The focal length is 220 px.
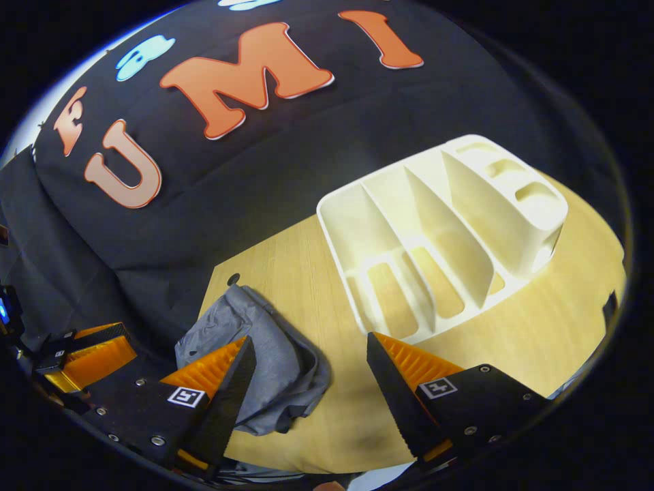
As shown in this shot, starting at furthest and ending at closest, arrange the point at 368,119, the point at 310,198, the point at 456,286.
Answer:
the point at 310,198
the point at 368,119
the point at 456,286

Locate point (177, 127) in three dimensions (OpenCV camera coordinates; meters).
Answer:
(-0.355, -0.341, 0.364)

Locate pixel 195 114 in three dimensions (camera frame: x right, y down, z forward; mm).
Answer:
(-296, -361, 354)

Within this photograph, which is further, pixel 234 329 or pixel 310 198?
pixel 310 198

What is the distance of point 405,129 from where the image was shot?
1.558 feet

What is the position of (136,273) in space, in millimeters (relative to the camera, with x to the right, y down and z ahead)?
(-644, 104, 524)

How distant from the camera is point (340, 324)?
0.355 metres

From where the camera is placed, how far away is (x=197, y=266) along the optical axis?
0.657 metres

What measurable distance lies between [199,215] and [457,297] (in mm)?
691

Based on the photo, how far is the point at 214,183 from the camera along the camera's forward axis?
51.9 centimetres

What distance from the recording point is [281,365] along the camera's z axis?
27.7 cm

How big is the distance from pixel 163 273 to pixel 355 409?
0.728 meters

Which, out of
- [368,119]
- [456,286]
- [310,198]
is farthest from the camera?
[310,198]

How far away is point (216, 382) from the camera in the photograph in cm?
7.5

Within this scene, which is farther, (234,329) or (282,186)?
(282,186)

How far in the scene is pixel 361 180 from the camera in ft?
1.024

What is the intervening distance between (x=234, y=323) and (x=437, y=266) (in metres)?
0.396

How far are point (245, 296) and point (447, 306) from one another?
0.402 meters

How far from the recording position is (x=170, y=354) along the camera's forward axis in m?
0.728

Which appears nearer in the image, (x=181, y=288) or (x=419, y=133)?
(x=419, y=133)

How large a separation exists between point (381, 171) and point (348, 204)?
79 millimetres

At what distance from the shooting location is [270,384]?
0.252 meters

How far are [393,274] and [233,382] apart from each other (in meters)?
0.337
